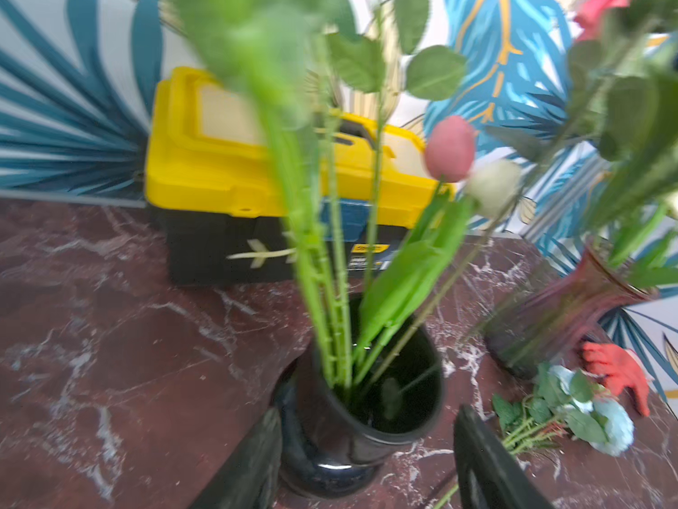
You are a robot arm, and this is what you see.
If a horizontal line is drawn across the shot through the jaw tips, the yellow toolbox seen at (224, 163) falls above it.
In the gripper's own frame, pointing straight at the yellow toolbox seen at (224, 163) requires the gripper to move up.
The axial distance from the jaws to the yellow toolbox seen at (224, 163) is 20 cm.
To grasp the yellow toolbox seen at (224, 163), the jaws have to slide left.
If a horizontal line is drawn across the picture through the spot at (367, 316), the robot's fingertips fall below it.
